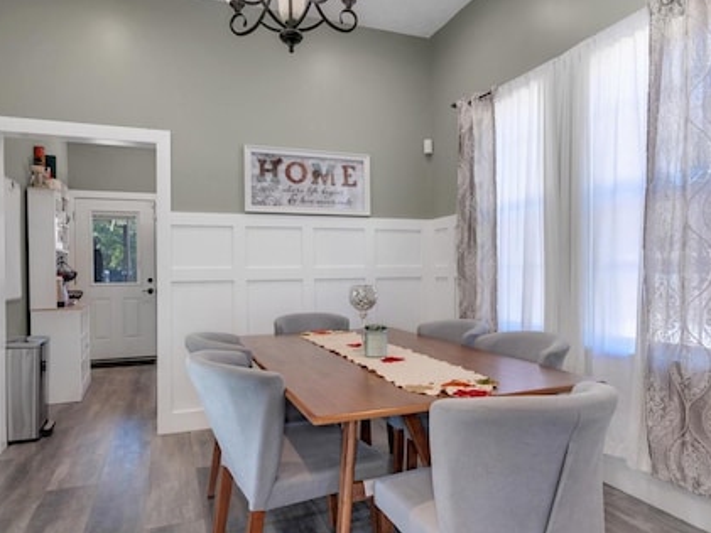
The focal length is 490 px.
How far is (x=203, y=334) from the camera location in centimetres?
243

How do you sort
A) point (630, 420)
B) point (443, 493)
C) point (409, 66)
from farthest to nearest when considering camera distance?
point (409, 66) → point (630, 420) → point (443, 493)

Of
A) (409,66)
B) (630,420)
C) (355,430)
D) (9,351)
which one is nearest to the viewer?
(355,430)

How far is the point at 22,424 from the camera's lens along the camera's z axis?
3169 millimetres

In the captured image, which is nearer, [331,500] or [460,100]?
[331,500]

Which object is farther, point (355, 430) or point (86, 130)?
point (86, 130)

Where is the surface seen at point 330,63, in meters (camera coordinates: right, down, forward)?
(-0.20, -1.62, 3.91)

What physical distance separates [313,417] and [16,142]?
4.11 m

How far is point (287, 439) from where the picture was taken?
74.6 inches

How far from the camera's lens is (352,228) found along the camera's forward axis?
155 inches

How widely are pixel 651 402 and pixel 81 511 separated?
8.68 feet

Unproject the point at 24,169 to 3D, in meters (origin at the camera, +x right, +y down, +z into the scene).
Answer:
(-2.89, -0.85, 4.34)

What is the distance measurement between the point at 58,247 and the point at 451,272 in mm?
3675

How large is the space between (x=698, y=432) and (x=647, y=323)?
479mm

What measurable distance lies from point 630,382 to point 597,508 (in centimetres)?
126

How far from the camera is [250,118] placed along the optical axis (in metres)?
3.69

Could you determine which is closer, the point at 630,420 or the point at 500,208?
the point at 630,420

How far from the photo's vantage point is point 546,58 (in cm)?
289

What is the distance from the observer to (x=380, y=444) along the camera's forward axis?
312 cm

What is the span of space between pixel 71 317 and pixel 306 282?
220 cm

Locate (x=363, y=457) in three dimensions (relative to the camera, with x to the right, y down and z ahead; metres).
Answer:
(0.03, 0.66, 1.66)

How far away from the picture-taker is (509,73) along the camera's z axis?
3.21 metres

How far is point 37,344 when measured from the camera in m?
3.28
